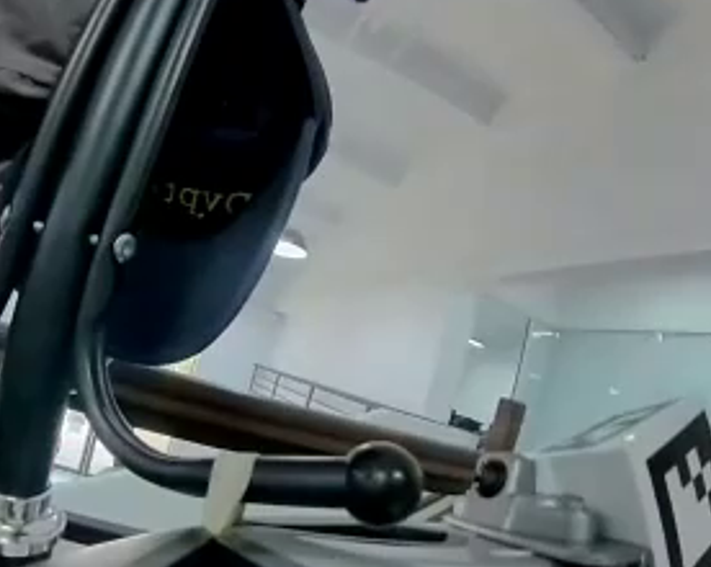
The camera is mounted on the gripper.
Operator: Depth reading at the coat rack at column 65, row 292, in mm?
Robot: 111
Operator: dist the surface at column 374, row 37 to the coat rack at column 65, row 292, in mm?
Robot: 3531
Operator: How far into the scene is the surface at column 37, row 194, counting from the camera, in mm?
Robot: 112
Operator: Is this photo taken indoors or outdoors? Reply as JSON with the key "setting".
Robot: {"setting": "indoors"}
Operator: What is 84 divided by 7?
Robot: 84 divided by 7 is 12.
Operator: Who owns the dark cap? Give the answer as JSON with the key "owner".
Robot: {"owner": "can't tell from the photo"}
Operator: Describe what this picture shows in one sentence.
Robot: A dark cap hangs by a black tubular stand with a ball-tipped hook, seen from a low angle in a bright room with pale walls and a railing in the background.
